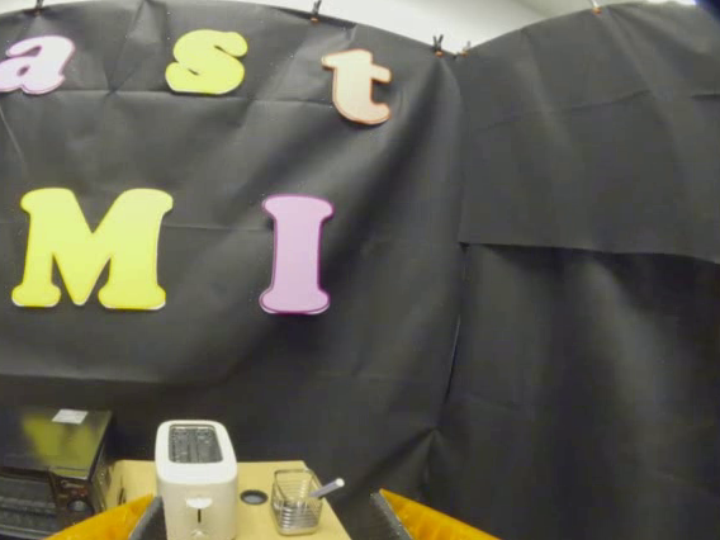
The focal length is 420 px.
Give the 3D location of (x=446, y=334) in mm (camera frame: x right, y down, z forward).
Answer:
(219, 169, 986)

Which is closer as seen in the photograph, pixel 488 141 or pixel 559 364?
pixel 559 364

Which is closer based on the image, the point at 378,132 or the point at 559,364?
the point at 559,364

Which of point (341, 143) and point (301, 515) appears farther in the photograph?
point (341, 143)

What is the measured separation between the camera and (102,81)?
73.8 cm

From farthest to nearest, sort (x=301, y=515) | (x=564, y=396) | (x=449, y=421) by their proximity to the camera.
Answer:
(x=449, y=421) → (x=564, y=396) → (x=301, y=515)

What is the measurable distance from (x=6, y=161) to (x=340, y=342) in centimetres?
91.7

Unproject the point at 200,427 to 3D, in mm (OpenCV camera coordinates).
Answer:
(-255, 293, 585)

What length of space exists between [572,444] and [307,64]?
3.661 feet

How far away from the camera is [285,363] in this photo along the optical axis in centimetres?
86.1

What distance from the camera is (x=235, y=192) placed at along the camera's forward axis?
84.3cm

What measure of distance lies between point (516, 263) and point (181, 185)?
740 mm

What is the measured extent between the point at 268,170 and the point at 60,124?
50.2 cm

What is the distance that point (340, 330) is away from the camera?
91.8cm

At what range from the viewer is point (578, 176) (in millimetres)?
715

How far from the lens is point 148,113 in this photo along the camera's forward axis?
781 mm

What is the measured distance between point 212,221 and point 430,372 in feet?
2.12

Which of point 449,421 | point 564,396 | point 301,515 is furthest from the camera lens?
point 449,421

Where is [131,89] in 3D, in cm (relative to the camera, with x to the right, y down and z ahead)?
(-48.3, -51.5, 76.7)

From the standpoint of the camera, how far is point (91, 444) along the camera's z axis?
1.318 feet

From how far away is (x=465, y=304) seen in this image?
981 millimetres

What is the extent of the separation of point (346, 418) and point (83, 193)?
0.84m

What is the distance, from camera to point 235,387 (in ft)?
2.65
